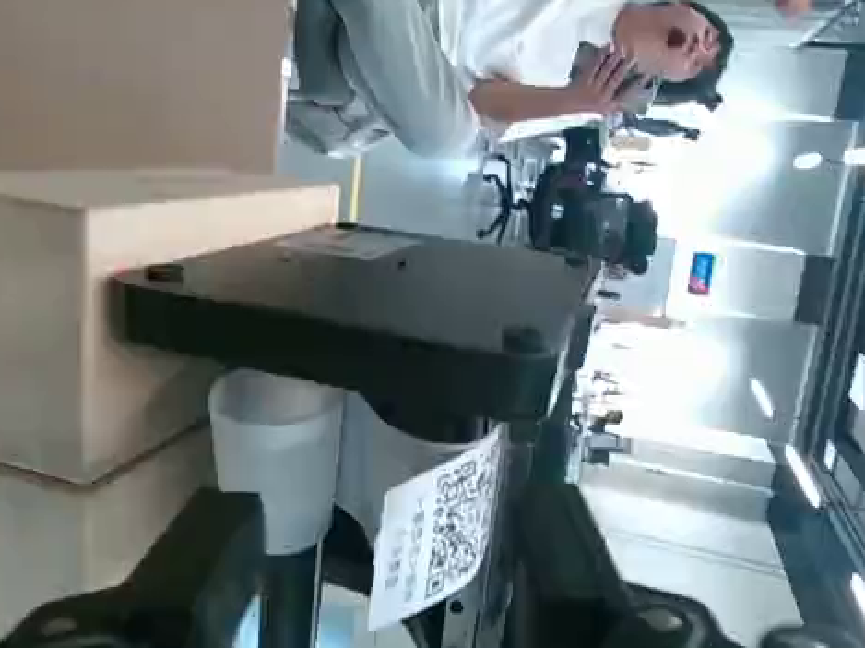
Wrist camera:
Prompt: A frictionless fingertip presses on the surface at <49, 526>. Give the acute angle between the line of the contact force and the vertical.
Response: Approx. 89°

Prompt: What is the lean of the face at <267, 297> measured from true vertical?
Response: Approx. 0°

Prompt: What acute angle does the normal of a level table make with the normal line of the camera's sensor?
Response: Approx. 73°

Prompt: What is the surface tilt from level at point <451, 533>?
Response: Approx. 22°

